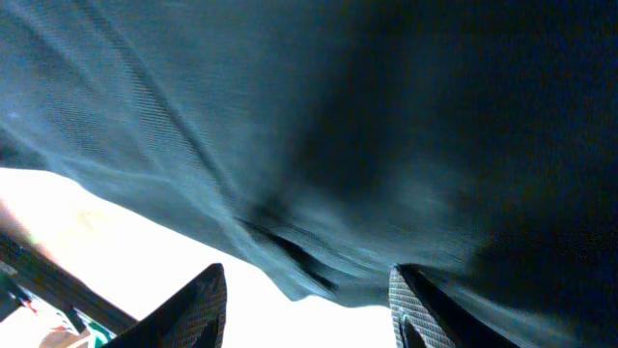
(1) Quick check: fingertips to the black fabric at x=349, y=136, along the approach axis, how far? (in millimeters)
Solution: about 6 millimeters
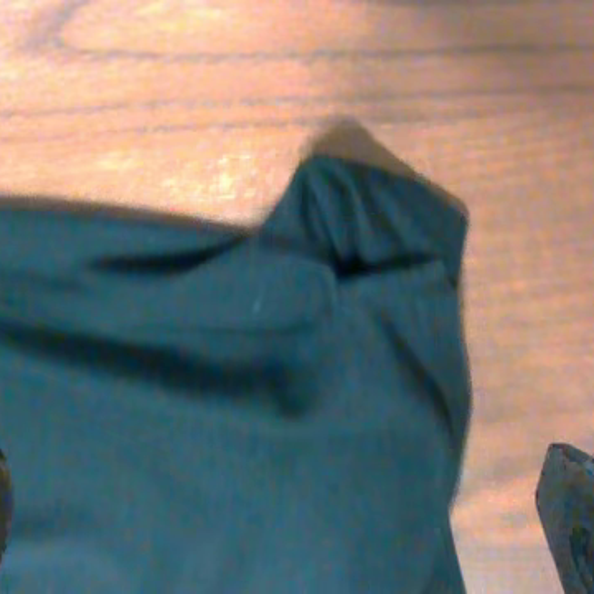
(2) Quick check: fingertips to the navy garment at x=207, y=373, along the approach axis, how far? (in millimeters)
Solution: about 147 millimeters
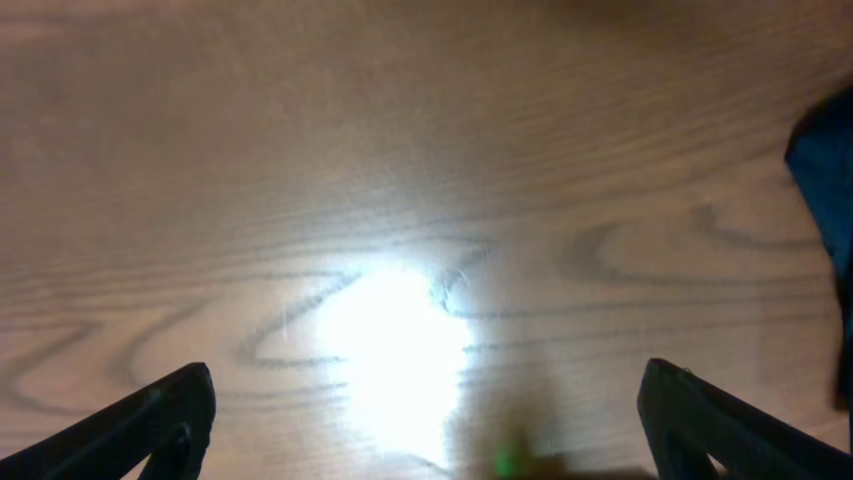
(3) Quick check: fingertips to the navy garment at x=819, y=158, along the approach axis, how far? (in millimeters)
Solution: about 167 millimeters
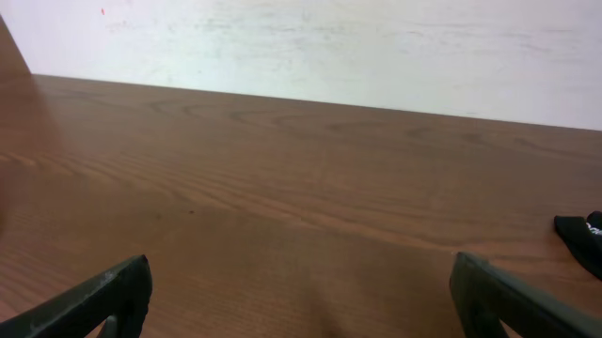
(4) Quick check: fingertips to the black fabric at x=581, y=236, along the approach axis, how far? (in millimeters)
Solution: about 184 millimeters
